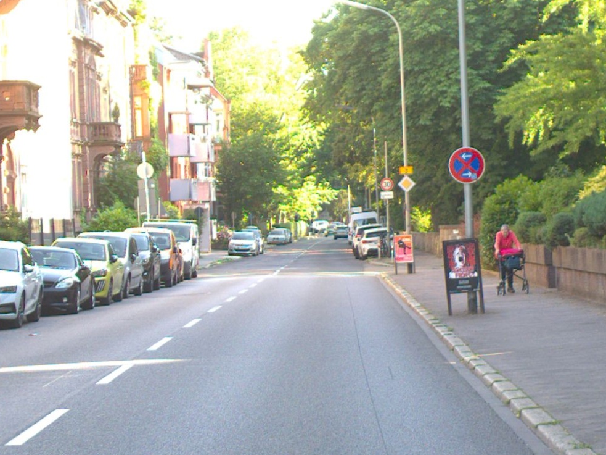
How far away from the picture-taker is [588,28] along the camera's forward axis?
78.8 m

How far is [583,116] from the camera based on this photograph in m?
76.0

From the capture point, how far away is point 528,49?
7924 cm

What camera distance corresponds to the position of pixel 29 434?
1585 centimetres

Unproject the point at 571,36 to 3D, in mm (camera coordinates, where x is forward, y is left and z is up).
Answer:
(78833, -9947, 7053)

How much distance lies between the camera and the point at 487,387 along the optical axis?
788 inches

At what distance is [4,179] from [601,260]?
28284 mm

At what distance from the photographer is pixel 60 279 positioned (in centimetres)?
4167

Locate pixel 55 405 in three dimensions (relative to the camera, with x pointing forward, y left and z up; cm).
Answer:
(1847, 218, -155)

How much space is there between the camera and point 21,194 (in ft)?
214

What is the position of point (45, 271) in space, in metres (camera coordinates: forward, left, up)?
(37.33, 4.56, -0.78)

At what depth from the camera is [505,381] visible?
2062cm

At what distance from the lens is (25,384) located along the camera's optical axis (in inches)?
838
